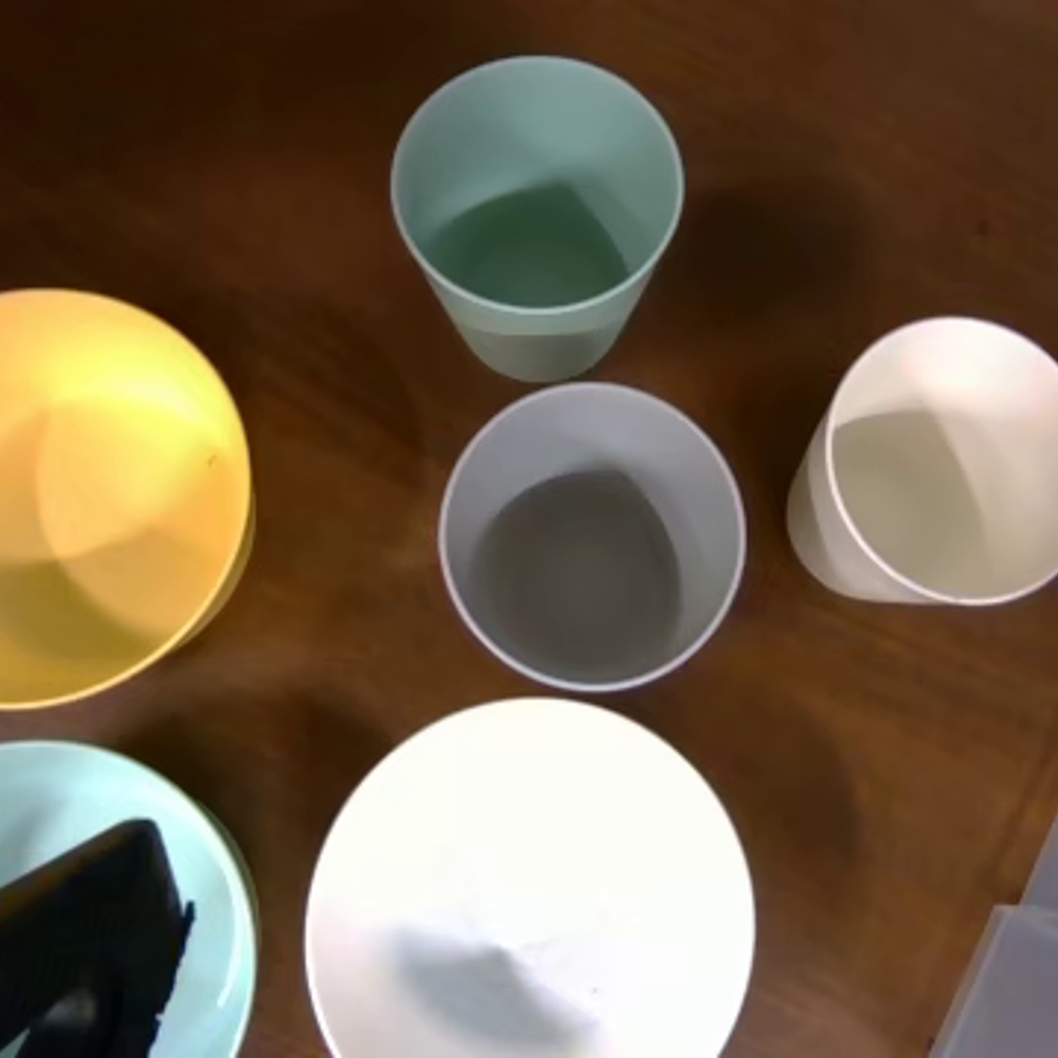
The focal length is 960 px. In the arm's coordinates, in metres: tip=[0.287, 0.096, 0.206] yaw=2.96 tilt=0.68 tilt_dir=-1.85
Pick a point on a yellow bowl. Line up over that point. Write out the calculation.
Yellow bowl: at (27, 498)
Going straight down, the gripper lands at: (583, 785)
Offset right in the image ≈ -0.180 m
Offset up in the image ≈ 0.086 m
Image right, in the arm's axes = (cos(yaw), sin(yaw)) = (cos(2.96), sin(2.96)) = (-0.984, 0.181)
Image up, in the arm's axes = (-sin(yaw), cos(yaw)) = (-0.181, -0.984)
Move = offset right × image right + offset up × image up = -0.180 × (-0.984, 0.181) + 0.086 × (-0.181, -0.984) = (0.162, -0.117) m
Target = tip + move = (0.287, 0.096) + (0.162, -0.117) = (0.449, -0.021) m
Distance to move = √(0.162² + (-0.117)²) = 0.200 m
Lined up before moving (within 0.02 m)? 0.200 ≥ 0.02, so no
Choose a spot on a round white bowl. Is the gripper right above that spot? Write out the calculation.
Round white bowl: at (530, 886)
Going straight down, the gripper lands at: (583, 785)
Offset right in the image ≈ -0.014 m
Offset up in the image ≈ -0.032 m
Image right, in the arm's axes = (cos(yaw), sin(yaw)) = (cos(2.96), sin(2.96)) = (-0.984, 0.181)
Image up, in the arm's axes = (-sin(yaw), cos(yaw)) = (-0.181, -0.984)
Move = offset right × image right + offset up × image up = -0.014 × (-0.984, 0.181) + (-0.032) × (-0.181, -0.984) = (0.020, 0.029) m
Target = tip + move = (0.287, 0.096) + (0.020, 0.029) = (0.307, 0.125) m
Distance to move = √(0.020² + 0.029²) = 0.035 m
Lined up (within 0.02 m)? 0.035 ≥ 0.02, so no
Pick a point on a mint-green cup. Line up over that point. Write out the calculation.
Mint-green cup: at (539, 201)
Going straight down, the gripper lands at: (583, 785)
Offset right in the image ≈ -0.020 m
Offset up in the image ≈ 0.185 m
Image right, in the arm's axes = (cos(yaw), sin(yaw)) = (cos(2.96), sin(2.96)) = (-0.984, 0.181)
Image up, in the arm's axes = (-sin(yaw), cos(yaw)) = (-0.181, -0.984)
Move = offset right × image right + offset up × image up = -0.020 × (-0.984, 0.181) + 0.185 × (-0.181, -0.984) = (-0.014, -0.186) m
Target = tip + move = (0.287, 0.096) + (-0.014, -0.186) = (0.273, -0.090) m
Distance to move = √((-0.014)² + (-0.186)²) = 0.187 m
Lined up before moving (within 0.02 m)? 0.187 ≥ 0.02, so no
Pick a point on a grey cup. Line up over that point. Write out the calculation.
Grey cup: at (589, 536)
Going straight down, the gripper lands at: (583, 785)
Offset right in the image ≈ 0.001 m
Offset up in the image ≈ 0.079 m
Image right, in the arm's axes = (cos(yaw), sin(yaw)) = (cos(2.96), sin(2.96)) = (-0.984, 0.181)
Image up, in the arm's axes = (-sin(yaw), cos(yaw)) = (-0.181, -0.984)
Move = offset right × image right + offset up × image up = 0.001 × (-0.984, 0.181) + 0.079 × (-0.181, -0.984) = (-0.015, -0.078) m
Target = tip + move = (0.287, 0.096) + (-0.015, -0.078) = (0.272, 0.018) m
Distance to move = √((-0.015)² + (-0.078)²) = 0.079 m
Lined up before moving (within 0.02 m)? 0.079 ≥ 0.02, so no
